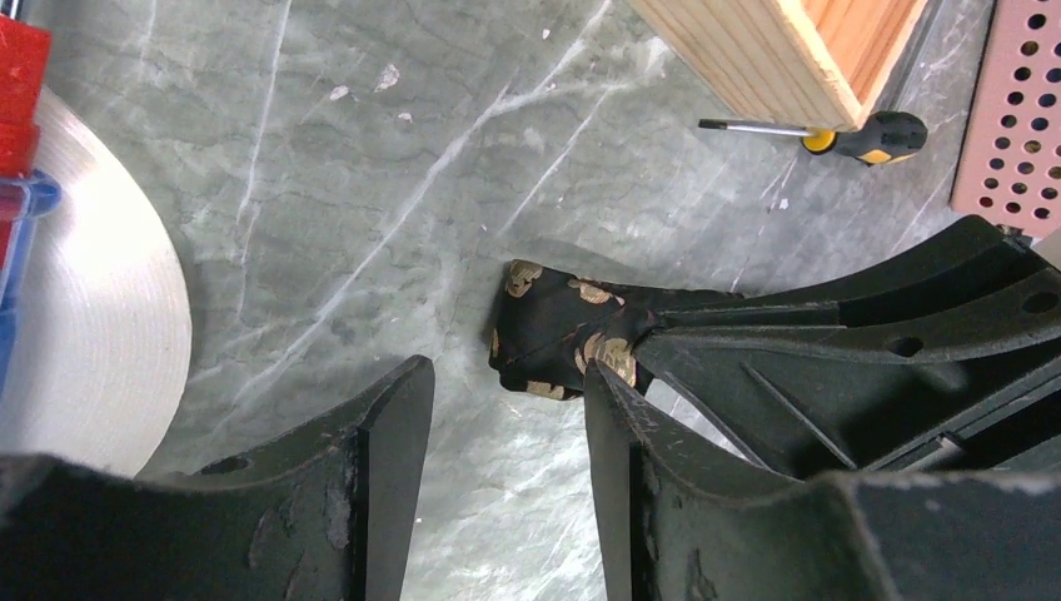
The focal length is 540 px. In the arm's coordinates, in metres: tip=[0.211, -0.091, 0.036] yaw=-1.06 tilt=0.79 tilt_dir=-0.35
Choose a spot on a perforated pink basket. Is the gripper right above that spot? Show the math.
Perforated pink basket: pixel (1007, 184)
Going straight down, the gripper lands at: (452, 329)
Offset right in the picture ≈ 0.405 m
Offset up in the picture ≈ 0.011 m
Picture right, in the arm's axes = (cos(yaw), sin(yaw)) = (cos(-1.06), sin(-1.06)) = (0.489, -0.872)
Picture up, in the arm's axes = (-sin(yaw), cos(yaw)) = (0.872, 0.489)
Move = offset right · picture right + offset up · picture up = 0.405 · (0.489, -0.872) + 0.011 · (0.872, 0.489) = (0.208, -0.348) m
Goal = tip + move = (0.211, -0.091) + (0.208, -0.348) = (0.419, -0.439) m
Distance to move = √(0.208² + (-0.348)²) = 0.405 m
Lined up (within 0.02 m)? 0.405 ≥ 0.02, so no
